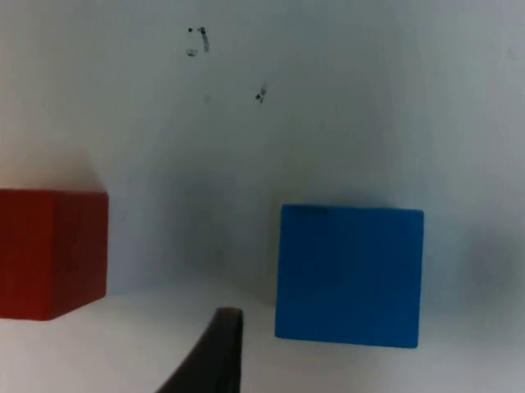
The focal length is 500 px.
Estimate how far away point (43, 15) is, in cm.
24.1
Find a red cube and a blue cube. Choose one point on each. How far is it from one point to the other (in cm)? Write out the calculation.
Red cube: at (52, 253), depth ≈ 18.8 cm
Blue cube: at (349, 275), depth ≈ 17.6 cm
Difference across the image ≈ 10.9 cm
Depth difference = 18.8 - 17.6 = 1.2 cm
Distance = √(difference across the image² + depth difference²) = √(10.9² + 1.2²) = 11.0 cm
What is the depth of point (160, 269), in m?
0.24
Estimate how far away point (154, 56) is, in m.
0.23
